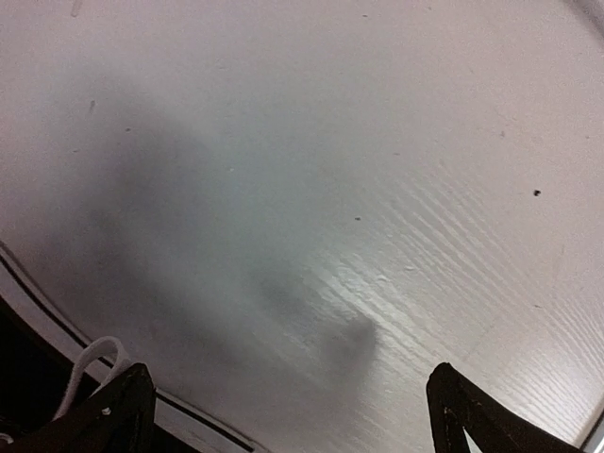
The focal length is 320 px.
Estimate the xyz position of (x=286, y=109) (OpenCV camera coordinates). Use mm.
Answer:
(-3, -45, 125)

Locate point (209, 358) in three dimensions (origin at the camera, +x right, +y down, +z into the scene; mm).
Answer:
(-33, 53, 115)

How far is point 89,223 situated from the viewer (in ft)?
0.37

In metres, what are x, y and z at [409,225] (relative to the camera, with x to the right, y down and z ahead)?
(0.047, 0.002, 0.126)

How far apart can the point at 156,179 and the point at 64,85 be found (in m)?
0.07

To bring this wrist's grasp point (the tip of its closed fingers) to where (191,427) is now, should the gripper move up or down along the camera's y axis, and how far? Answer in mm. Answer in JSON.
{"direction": "down", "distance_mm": 35}

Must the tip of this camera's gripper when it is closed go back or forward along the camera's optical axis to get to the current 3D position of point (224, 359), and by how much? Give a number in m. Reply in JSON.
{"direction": "forward", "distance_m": 0.021}

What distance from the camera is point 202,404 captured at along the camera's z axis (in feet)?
0.37

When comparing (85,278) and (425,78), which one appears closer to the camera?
(85,278)

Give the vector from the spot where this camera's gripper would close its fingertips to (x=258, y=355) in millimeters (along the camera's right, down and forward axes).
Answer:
(-14, 0, 23)

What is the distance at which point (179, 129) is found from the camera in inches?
4.72

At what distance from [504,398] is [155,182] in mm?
197

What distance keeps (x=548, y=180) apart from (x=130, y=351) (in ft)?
0.72

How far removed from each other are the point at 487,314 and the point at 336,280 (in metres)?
0.08

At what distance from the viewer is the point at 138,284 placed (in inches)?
4.48

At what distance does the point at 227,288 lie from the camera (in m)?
0.12

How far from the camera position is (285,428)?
0.377 ft

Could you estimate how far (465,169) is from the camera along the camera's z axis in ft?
0.43

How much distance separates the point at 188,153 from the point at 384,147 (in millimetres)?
79

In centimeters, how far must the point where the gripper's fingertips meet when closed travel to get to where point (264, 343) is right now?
2.7

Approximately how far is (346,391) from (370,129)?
109 mm

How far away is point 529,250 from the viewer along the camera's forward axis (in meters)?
0.13

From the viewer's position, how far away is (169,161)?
119 millimetres
